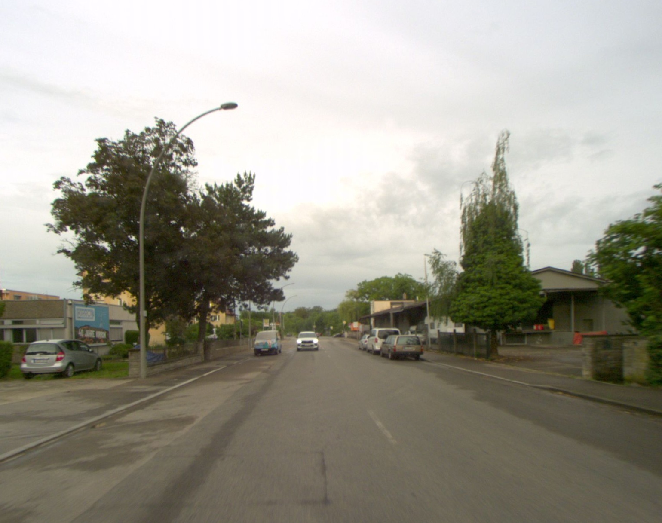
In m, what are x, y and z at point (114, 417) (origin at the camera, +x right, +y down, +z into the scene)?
(-4.67, 3.32, 7.65)

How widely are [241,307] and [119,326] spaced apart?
1294cm

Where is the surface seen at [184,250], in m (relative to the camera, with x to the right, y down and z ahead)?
(-6.48, -0.42, 17.15)

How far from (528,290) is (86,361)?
806 inches

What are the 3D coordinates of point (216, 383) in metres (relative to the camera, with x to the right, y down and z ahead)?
(-4.09, 4.27, 13.02)

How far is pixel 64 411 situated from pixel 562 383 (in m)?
14.0

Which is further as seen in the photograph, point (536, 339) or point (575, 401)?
point (536, 339)

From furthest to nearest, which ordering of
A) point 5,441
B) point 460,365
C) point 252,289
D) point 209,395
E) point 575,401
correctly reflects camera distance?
point 252,289, point 460,365, point 209,395, point 575,401, point 5,441

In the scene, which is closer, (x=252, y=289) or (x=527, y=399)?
(x=527, y=399)

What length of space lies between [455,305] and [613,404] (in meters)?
11.8

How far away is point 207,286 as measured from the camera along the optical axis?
21.3 meters

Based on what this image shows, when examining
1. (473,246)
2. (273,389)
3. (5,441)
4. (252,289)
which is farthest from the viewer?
(252,289)

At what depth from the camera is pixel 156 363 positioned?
15.4 m

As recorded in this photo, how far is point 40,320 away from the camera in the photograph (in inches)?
1036

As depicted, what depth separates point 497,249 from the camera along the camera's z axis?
2013cm

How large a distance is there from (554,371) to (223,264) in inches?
560

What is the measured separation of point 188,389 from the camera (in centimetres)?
1178

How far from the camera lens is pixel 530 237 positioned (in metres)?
20.5

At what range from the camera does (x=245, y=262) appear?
23.3m

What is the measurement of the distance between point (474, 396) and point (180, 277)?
1431 cm

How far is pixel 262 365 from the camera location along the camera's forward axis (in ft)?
62.9

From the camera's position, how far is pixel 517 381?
12802 mm
